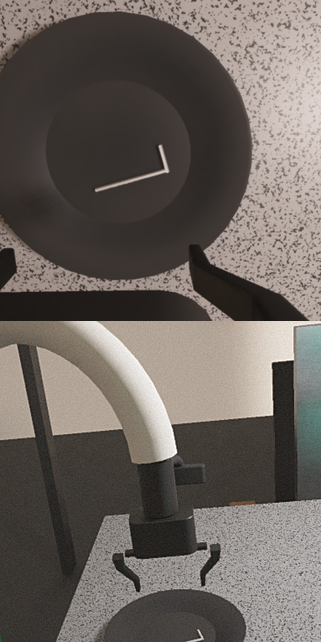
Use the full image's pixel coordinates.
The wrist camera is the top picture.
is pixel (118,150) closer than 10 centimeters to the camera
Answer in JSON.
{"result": false}
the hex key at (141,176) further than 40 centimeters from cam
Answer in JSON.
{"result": false}
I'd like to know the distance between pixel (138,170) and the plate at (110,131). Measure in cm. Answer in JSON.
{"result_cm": 3.7}
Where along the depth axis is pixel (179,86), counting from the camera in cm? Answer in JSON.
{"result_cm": 20.1}
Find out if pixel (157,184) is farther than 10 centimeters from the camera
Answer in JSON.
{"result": true}
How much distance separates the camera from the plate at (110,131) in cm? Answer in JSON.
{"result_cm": 21.2}
